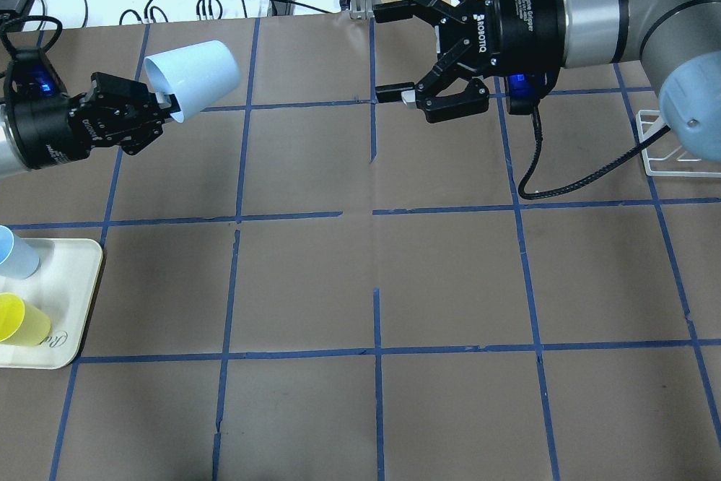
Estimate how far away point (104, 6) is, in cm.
123.9
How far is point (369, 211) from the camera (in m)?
0.886
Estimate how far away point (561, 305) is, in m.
0.800
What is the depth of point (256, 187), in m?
0.917
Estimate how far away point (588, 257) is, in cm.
83.0
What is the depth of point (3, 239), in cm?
84.1
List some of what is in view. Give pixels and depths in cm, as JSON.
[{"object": "yellow plastic cup", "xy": [6, 318], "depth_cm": 80.6}, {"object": "white wire cup rack", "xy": [662, 158], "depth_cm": 89.2}]
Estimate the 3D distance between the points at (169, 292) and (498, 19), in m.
0.665
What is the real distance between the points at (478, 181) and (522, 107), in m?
0.380
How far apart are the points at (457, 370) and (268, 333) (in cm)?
30.1
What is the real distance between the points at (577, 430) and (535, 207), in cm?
35.5
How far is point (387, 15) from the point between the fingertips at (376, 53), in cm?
4.4
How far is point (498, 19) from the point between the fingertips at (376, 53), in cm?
12.0
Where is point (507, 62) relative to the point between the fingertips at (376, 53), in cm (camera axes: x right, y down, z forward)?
11.7, 2.3, -4.3
